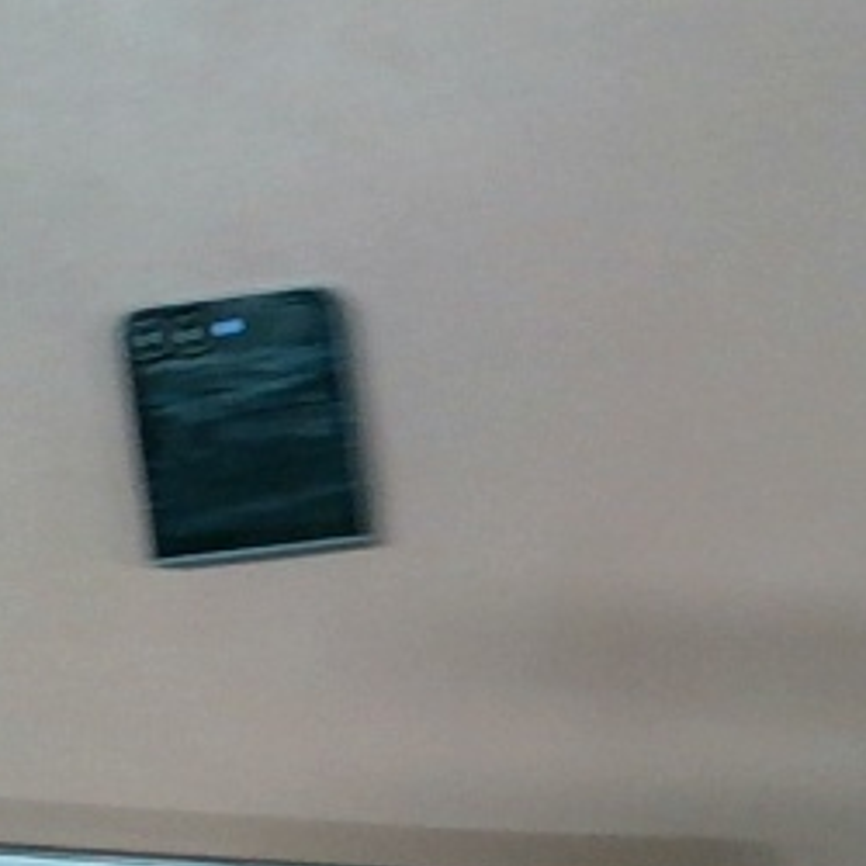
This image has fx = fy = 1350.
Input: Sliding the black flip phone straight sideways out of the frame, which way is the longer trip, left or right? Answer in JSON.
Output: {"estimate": "right"}
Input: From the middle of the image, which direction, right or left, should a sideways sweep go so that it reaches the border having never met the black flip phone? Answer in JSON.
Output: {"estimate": "right"}
